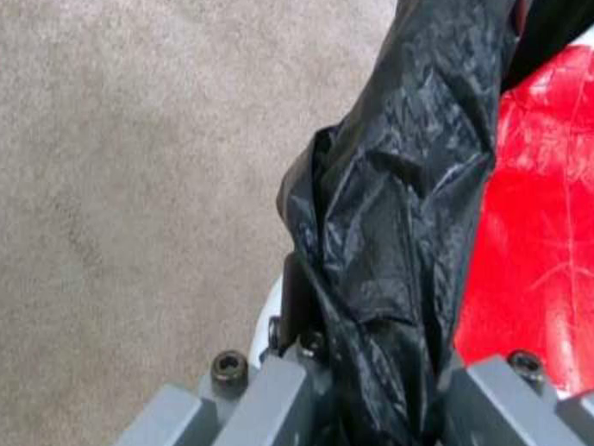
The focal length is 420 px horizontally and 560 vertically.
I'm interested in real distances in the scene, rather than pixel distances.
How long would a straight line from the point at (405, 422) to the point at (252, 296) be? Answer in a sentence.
distance from the point at (405, 422) to the point at (252, 296) is roughly 17.2 in
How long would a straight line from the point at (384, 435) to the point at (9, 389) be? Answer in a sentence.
distance from the point at (384, 435) to the point at (9, 389) is roughly 16.9 in
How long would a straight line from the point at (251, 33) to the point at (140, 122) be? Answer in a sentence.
distance from the point at (251, 33) to the point at (140, 122) is roughly 8.4 in
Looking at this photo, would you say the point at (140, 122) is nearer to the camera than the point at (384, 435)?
No
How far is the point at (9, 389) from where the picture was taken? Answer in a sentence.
Relative to the camera, the point at (9, 389) sits at a depth of 15.6 in.
